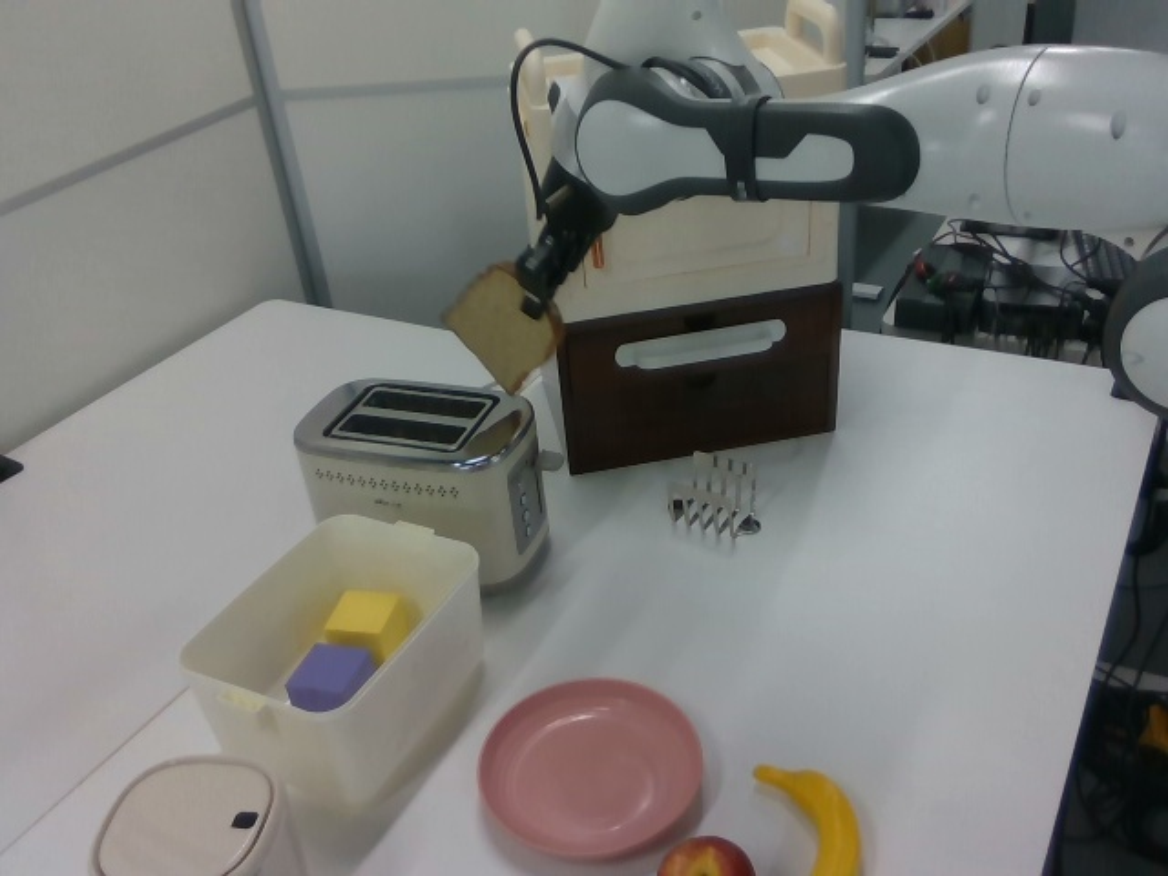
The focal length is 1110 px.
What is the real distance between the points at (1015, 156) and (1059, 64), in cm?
5.7
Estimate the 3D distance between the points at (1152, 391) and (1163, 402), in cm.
0.9
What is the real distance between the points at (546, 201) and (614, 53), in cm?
15.9
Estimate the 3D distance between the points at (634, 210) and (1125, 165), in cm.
32.8
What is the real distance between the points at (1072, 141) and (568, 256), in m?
0.48
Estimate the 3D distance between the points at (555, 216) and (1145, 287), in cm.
51.2
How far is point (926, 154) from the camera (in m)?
0.69
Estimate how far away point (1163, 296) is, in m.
0.59
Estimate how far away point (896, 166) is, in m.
0.69
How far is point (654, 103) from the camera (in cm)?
76.4
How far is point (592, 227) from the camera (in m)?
0.98
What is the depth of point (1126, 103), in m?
0.62
